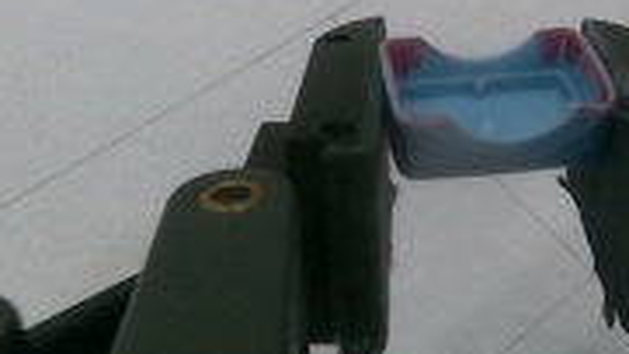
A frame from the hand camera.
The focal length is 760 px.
nearer item, point [505, 32] vs the small blue cap located at [495, 102]:
The small blue cap located at [495, 102]
point [92, 36] distance from lens:
0.200 metres
Euclidean the small blue cap located at [495, 102]–point [456, 95]:
0.004 metres
camera-to-point [74, 230] distance:
0.169 metres
point [516, 91] distance from lens:
0.077 metres
